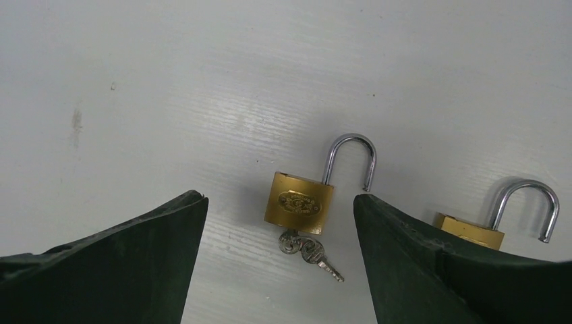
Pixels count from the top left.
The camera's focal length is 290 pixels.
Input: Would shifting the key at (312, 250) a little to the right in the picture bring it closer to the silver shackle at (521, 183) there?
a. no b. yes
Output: b
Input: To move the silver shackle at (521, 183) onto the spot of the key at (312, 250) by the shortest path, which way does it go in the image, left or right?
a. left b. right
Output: a
